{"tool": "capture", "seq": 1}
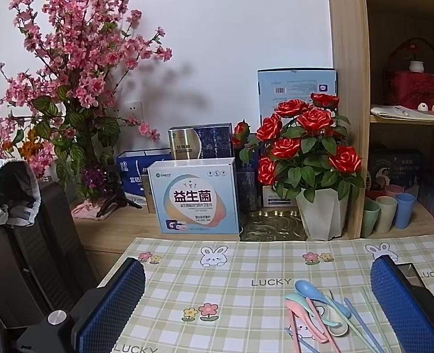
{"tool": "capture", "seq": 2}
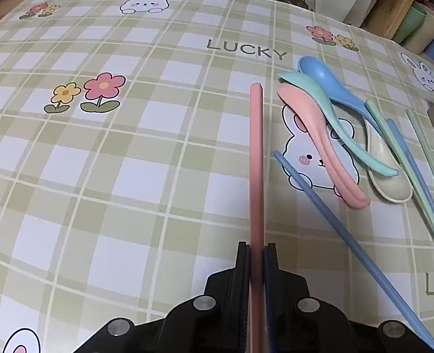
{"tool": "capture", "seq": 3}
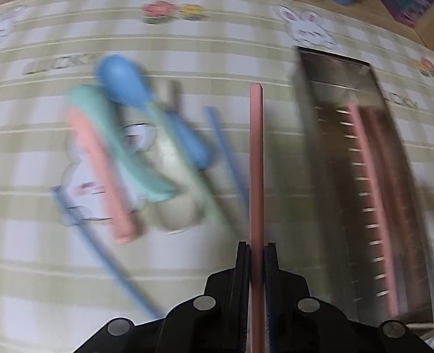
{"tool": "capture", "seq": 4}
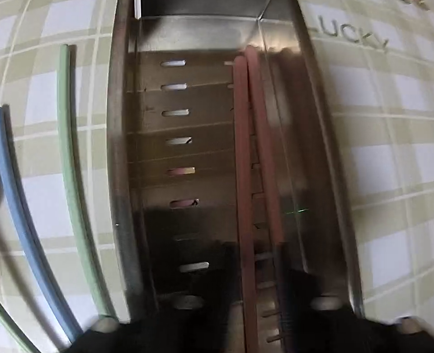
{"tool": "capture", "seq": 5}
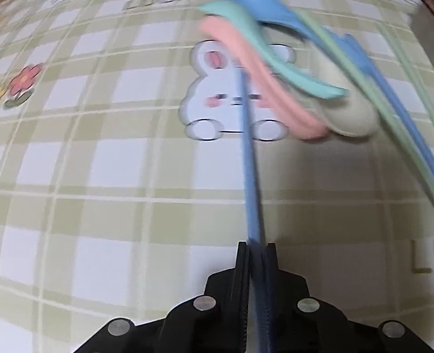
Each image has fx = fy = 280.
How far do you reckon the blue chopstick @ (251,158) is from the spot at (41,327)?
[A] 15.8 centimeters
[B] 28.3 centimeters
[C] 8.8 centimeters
A
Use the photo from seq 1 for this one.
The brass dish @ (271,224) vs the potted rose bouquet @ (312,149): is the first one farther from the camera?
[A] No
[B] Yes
B
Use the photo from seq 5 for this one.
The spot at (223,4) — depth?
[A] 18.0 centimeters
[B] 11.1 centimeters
A
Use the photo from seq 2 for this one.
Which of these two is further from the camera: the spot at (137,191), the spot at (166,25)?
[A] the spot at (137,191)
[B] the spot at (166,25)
B
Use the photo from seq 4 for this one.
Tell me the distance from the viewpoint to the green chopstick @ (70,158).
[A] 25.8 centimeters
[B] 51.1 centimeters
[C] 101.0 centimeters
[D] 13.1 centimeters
D
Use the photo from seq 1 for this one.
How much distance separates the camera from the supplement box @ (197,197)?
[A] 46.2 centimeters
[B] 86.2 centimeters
B
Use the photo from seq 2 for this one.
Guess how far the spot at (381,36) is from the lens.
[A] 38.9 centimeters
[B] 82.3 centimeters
A
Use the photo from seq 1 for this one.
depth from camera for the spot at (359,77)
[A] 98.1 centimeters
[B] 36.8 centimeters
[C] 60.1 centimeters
C
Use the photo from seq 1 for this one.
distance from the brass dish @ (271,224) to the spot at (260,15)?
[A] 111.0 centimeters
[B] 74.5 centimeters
B
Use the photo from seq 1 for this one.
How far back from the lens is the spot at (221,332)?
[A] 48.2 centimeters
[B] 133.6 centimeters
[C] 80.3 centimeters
A
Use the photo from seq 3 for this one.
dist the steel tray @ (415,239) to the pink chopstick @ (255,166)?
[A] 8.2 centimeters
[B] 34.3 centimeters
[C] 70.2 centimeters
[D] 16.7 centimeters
D
